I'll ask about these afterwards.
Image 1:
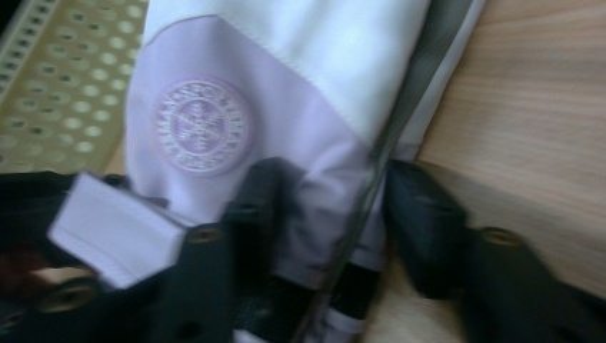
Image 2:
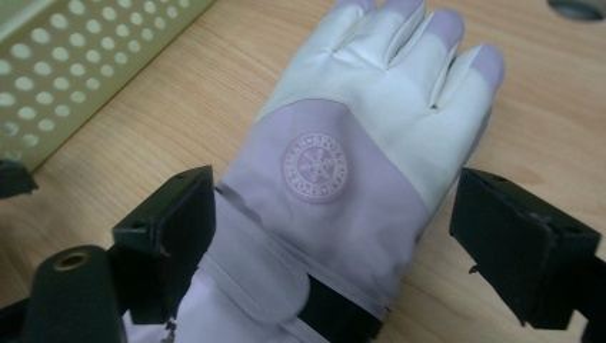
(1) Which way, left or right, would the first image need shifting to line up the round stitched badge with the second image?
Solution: right
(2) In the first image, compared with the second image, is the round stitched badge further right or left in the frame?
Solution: left
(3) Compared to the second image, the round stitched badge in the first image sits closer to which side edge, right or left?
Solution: left
